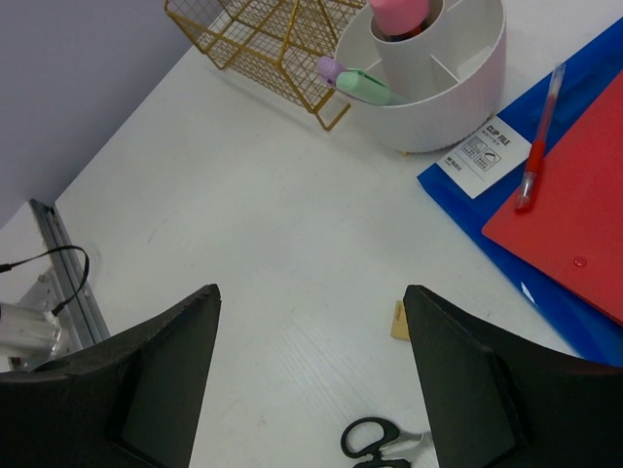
Q: Ignoring left-right and up-down, how far ahead of the fingers along the approach axis is the red pen at (527, 197)?
A: approximately 152 mm
Q: Which way must you shift to be aligned with the red pen at (527, 197): left or right?
A: right
Q: How far is the scissors from the end effector fingertips?
A: approximately 220 mm
Q: Please say if the blue folder is on the left or right of the tool.
A: right
